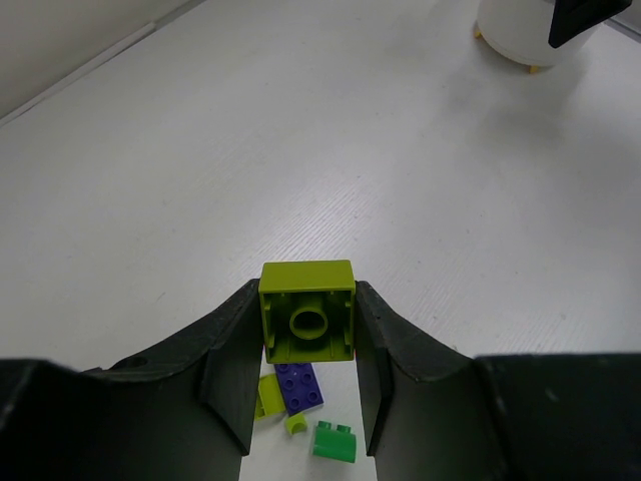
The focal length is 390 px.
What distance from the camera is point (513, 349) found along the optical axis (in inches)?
14.53

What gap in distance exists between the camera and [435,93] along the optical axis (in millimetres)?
490

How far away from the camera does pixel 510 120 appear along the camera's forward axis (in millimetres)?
483

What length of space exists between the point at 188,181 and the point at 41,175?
150 mm

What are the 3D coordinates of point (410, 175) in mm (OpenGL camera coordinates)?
(97, 78, -437)

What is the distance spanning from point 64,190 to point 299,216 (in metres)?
0.24

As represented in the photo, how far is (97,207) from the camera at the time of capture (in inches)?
15.41

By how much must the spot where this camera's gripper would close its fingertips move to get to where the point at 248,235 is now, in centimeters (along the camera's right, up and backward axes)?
(-6.9, 2.6, -24.3)

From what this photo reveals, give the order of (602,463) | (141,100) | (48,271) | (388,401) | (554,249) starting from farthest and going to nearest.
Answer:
(141,100), (554,249), (48,271), (388,401), (602,463)

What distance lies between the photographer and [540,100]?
1.642ft

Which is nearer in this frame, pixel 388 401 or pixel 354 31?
pixel 388 401

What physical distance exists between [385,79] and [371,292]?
1.422ft

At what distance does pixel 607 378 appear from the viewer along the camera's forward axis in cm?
3.3

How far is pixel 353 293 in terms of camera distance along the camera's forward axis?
0.13 meters

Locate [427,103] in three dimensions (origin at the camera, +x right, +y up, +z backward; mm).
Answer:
(128, 176, -482)

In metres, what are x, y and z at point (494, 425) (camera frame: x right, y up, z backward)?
(0.015, -0.016, -0.034)

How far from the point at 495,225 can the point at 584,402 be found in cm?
42.4

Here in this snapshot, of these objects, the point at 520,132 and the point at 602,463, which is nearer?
the point at 602,463

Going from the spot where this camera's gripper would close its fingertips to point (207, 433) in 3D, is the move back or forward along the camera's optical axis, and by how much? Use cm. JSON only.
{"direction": "back", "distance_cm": 7.5}

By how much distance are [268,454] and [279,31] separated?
1.614 ft

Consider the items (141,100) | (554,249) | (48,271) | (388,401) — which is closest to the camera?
(388,401)

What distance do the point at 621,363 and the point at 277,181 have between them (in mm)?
402

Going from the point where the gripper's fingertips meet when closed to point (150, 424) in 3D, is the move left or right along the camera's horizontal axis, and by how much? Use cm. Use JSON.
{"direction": "left", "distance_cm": 1.8}

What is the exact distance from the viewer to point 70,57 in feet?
1.51

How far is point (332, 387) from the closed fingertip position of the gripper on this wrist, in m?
0.22

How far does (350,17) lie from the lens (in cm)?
53.3
